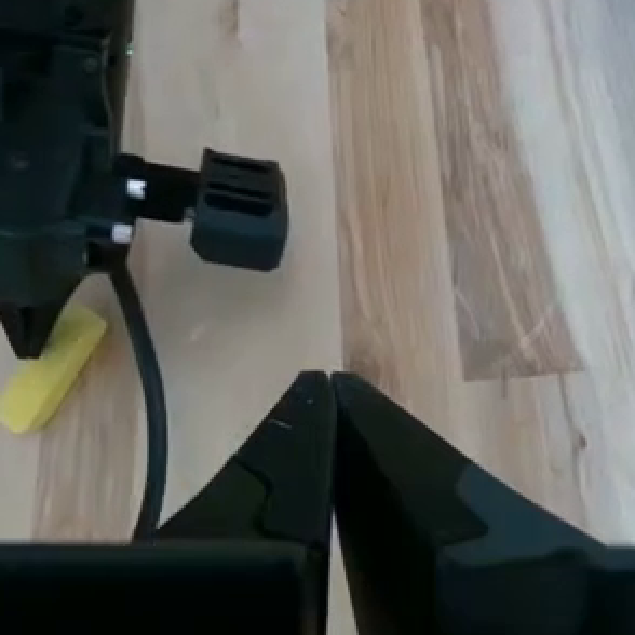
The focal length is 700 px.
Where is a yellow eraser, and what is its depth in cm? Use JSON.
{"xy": [39, 385], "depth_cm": 29.8}
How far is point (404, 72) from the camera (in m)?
0.31
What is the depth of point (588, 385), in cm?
23.7
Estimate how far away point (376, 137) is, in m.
0.30
